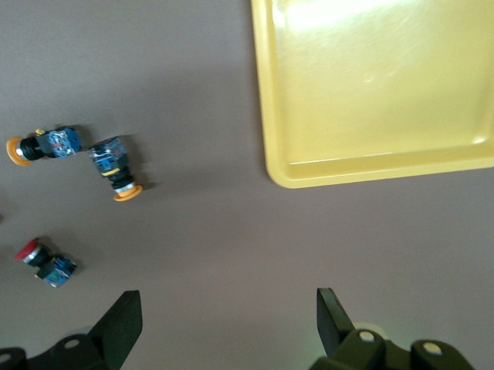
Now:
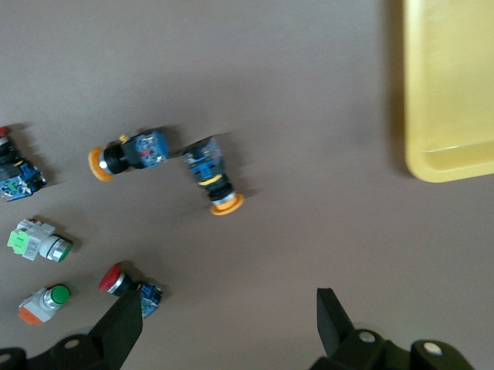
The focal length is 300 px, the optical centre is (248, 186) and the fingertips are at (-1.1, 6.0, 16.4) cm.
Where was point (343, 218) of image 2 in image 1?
[224, 212]
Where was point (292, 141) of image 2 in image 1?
[183, 146]
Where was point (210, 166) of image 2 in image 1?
[110, 161]
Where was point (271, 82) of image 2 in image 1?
[164, 97]
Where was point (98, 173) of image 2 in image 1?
[15, 158]
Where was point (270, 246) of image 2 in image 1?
[166, 231]
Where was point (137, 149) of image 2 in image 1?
[49, 141]
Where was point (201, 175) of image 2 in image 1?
[103, 167]
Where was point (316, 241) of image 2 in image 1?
[204, 230]
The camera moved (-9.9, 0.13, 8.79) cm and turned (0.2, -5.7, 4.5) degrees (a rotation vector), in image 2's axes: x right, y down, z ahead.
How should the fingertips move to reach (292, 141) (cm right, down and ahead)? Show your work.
Match in image 1: (183, 146)
Lens distortion: small
With the camera's turn undone = (183, 146) rotated by (-0.2, 5.7, -4.5) degrees = (211, 152)
Shift in x = 211 - 292 = -81 px
Pixels from centre = 211 - 248 = -37 px
Depth = (focal length × move right - pixels from centre × move ahead) / shift = (300 × (-9.9) - (-37) × 8.79) / (-81) = (-2970 - (-325.23)) / (-81) = -2644.77 / (-81) = 32.7 cm
Right of the camera = (x - centre x) × depth / focal length = (292 - 248) × 32.7 / 300 = 4.8 cm
Down from the camera = (y - centre y) × depth / focal length = (141 - 186) × 32.7 / 300 = -4.9 cm
From the fingertips = (right, down, depth) - fingertips = (4.8, -4.9, 32.7) - (-1.1, 6.0, 16.4) = (5.9, -10.9, 16.3) cm
Is that point where the fingertips would close? no
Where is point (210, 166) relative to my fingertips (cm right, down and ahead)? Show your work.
Match in image 1: (110, 161)
Lens distortion: small
With the camera's turn undone = (110, 161) rotated by (-0.2, 5.7, -4.5) degrees = (143, 172)
Shift in x = 143 - 210 = -67 px
Pixels from centre = 143 - 248 = -105 px
Depth = (focal length × move right - pixels from centre × move ahead) / shift = (300 × (-9.9) - (-105) × 8.79) / (-67) = (-2970 - (-922.95)) / (-67) = -2047.05 / (-67) = 30.6 cm
Right of the camera = (x - centre x) × depth / focal length = (210 - 248) × 30.6 / 300 = -3.9 cm
Down from the camera = (y - centre y) × depth / focal length = (166 - 186) × 30.6 / 300 = -2.0 cm
From the fingertips = (right, down, depth) - fingertips = (-3.9, -2.0, 30.6) - (-1.1, 6.0, 16.4) = (-2.8, -8.0, 14.2) cm
Is that point where the fingertips would close? no
